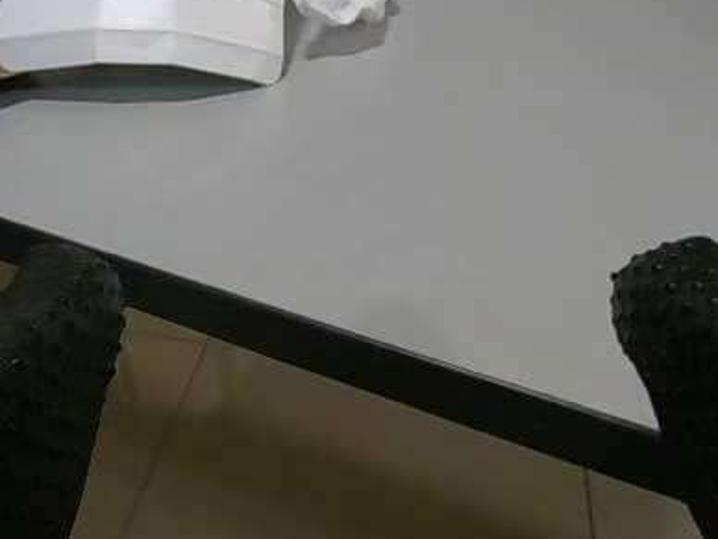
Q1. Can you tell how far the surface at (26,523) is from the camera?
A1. 7.1 centimetres

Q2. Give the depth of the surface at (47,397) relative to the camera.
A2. 7.5 centimetres

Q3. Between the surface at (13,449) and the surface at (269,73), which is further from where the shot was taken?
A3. The surface at (269,73)

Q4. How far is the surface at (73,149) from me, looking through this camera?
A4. 21.7 centimetres

